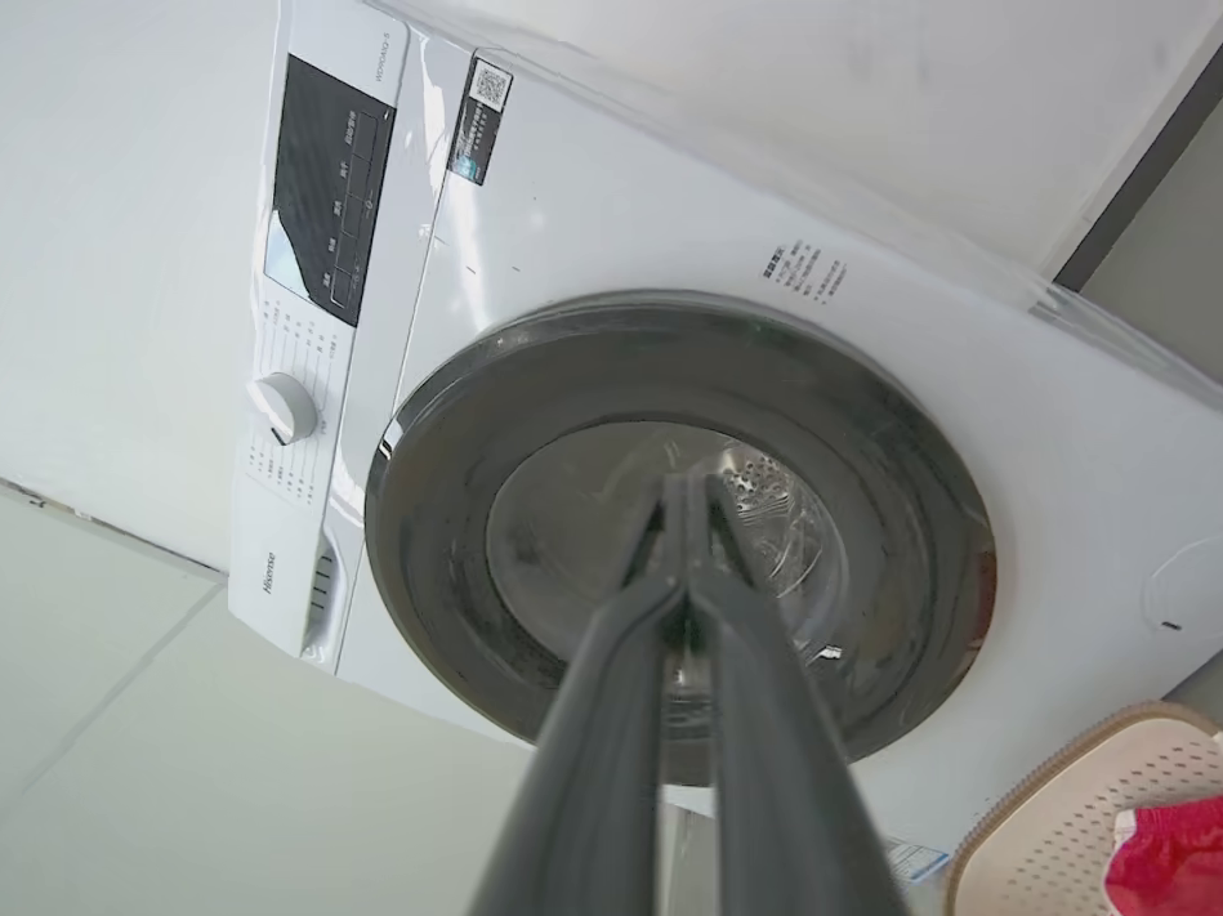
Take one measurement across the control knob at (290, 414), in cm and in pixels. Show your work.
True size ≈ 5.4 cm
Edge pixels: (265, 375), (306, 437)
Apparent size = √((306 - 265)² + (437 - 375)²) = 74 px
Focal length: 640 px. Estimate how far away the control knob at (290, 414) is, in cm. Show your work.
Depth = focal length × true size / apparent size = 640 × 5.4 / 74 = 46.7 cm
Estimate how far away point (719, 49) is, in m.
0.843
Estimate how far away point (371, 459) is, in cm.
50.9
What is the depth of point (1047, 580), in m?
0.497
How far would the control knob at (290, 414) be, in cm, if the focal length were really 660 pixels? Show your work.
Depth = focal length × true size / apparent size = 660 × 5.4 / 74 = 48.2 cm
